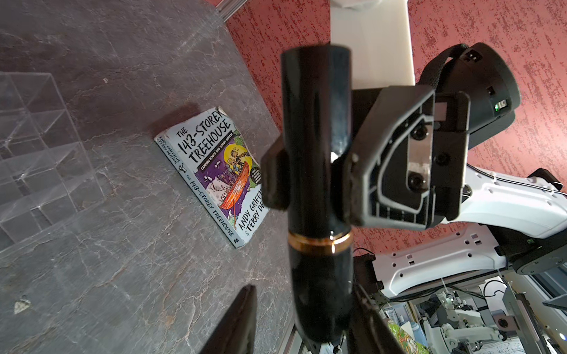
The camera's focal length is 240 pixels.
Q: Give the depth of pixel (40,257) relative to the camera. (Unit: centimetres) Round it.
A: 21 cm
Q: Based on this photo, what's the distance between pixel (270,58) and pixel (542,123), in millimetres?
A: 752 mm
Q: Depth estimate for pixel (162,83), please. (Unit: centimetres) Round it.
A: 40 cm
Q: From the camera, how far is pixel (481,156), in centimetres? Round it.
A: 59 cm
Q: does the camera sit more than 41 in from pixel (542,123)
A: No
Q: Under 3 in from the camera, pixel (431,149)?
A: No
